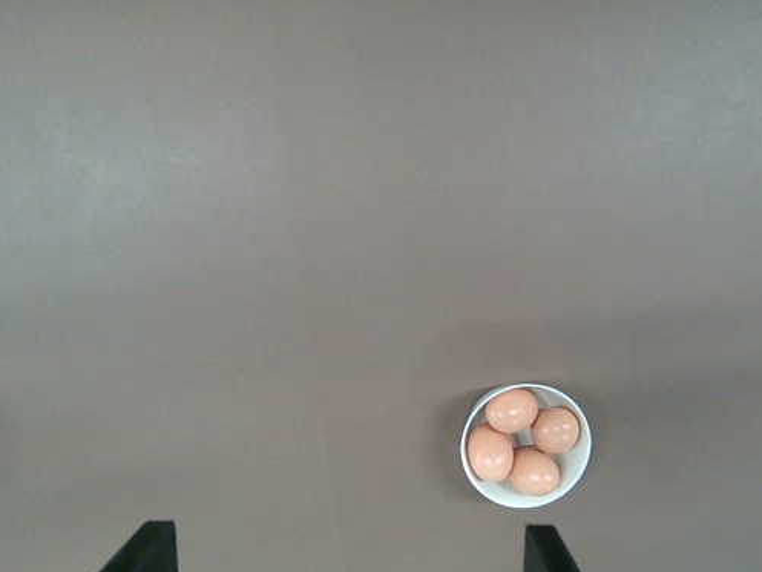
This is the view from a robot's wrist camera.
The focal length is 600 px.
**Question:** Would a move to the left bring the gripper in line with the bowl near (572, 463)? Reply YES or NO.
**Answer:** NO

**Question:** Would a move to the left bring the gripper in line with the brown egg near (488, 448)? Reply YES or NO.
**Answer:** NO

**Question:** How far must the jaws travel forward to reach the level of the brown egg near (488, 448), in mm? Digits only.
**Answer:** 359

